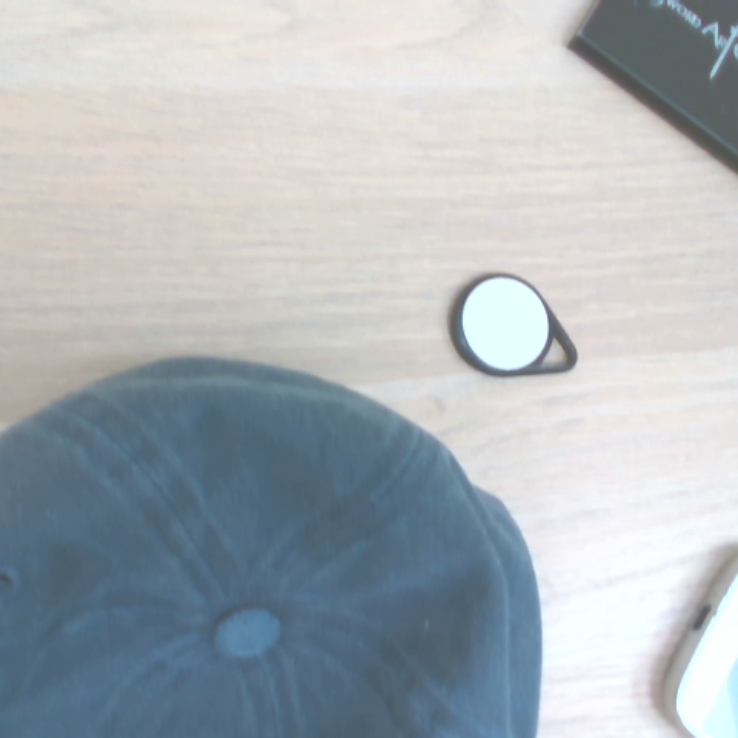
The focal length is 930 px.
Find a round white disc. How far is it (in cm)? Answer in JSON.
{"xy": [505, 315], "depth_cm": 29.9}
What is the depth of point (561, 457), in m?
0.30
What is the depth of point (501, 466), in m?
0.30
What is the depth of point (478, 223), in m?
0.31
